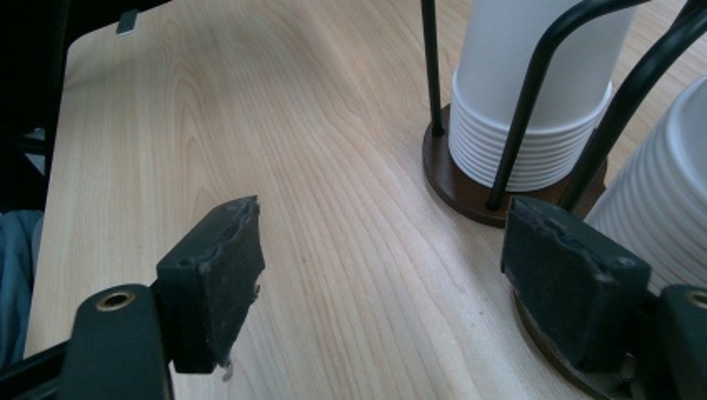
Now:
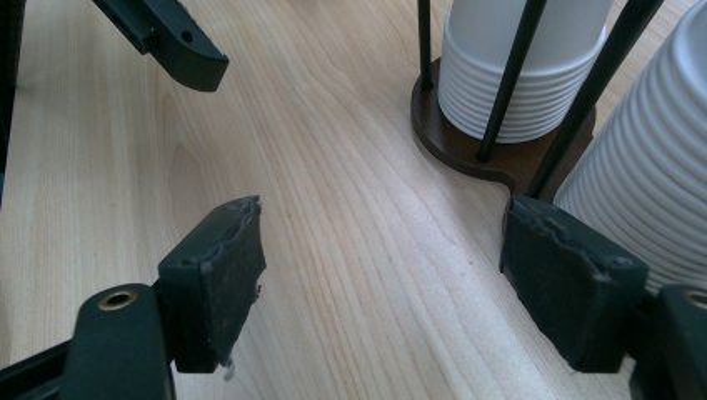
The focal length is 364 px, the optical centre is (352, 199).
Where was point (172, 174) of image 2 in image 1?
[195, 216]
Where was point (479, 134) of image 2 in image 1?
[489, 182]
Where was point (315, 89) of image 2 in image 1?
[331, 133]
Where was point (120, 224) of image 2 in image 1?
[146, 265]
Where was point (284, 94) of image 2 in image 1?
[300, 138]
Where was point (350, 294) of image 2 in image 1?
[362, 342]
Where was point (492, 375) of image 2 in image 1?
out of view
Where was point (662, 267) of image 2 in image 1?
hidden
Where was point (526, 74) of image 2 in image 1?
[531, 132]
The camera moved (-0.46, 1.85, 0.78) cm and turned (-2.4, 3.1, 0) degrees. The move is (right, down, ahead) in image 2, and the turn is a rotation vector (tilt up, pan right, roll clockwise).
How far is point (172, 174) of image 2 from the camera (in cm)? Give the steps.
Match in image 1: (195, 216)
Lens distortion: small
With the camera's turn undone = (195, 216) rotated by (2.4, -3.1, 0) degrees = (171, 201)
Parallax in y = 201 − 174 = 27 px
Pixels from centre = 201 − 199 = 2 px
Depth = (focal length × move down − pixels from centre × move ahead) / parallax = (364 × 1.85 − 2 × 0.78) / 27 = (673.4 − 1.56) / 27 = 671.84 / 27 = 24.9 cm
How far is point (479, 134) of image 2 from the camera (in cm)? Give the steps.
Match in image 1: (489, 182)
Lens distortion: small
With the camera's turn undone = (489, 182) rotated by (2.4, -3.1, 0) degrees = (467, 167)
Parallax in y = 167 − 134 = 33 px
Pixels from centre = 167 − 199 = -32 px
Depth = (focal length × move down − pixels from centre × move ahead) / parallax = (364 × 1.85 − (-32) × 0.78) / 33 = (673.4 − (-24.96)) / 33 = 698.36 / 33 = 21.2 cm
